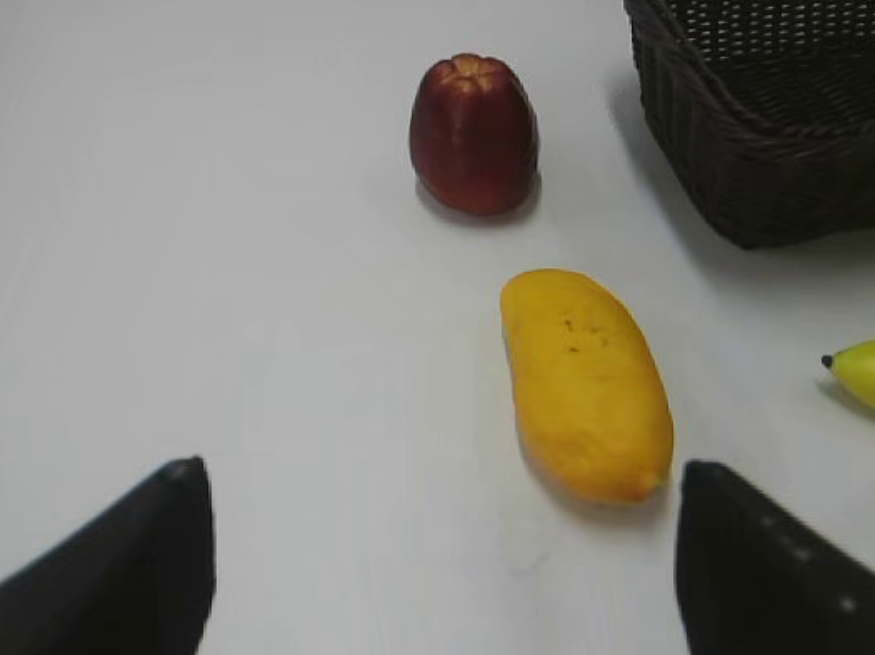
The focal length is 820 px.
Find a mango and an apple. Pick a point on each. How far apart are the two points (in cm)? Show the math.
Mango: at (585, 384), depth ≈ 34.0 cm
Apple: at (474, 139), depth ≈ 44.7 cm
Difference across the image ≈ 12.9 cm
Depth difference = 44.7 - 34.0 = 10.7 cm
Straight-line distance = √(difference across the image² + depth difference²) = √(12.9² + 10.7²) = 16.8 cm
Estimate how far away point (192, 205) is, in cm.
49.0
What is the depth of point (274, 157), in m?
0.518
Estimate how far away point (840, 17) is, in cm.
54.9
